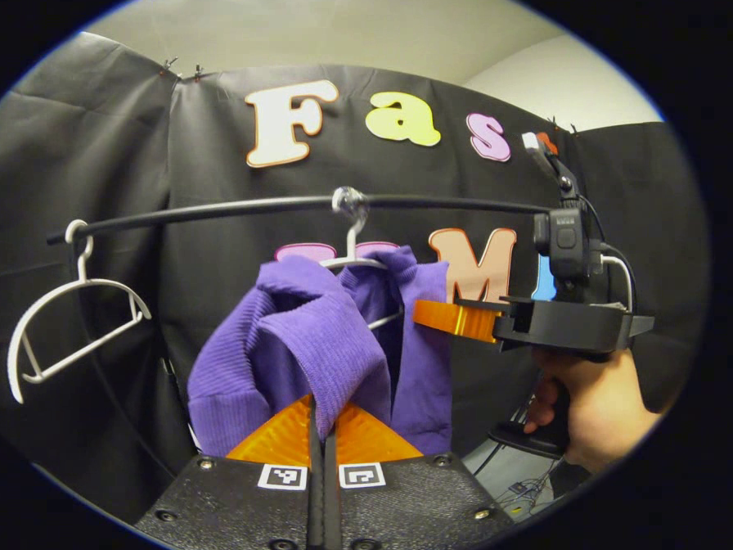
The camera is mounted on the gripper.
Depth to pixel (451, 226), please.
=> 68.2 cm
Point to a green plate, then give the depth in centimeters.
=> I can't see the green plate here.
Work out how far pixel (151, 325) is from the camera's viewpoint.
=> 48.0 cm
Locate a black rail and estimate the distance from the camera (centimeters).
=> (290, 205), 26.3 cm
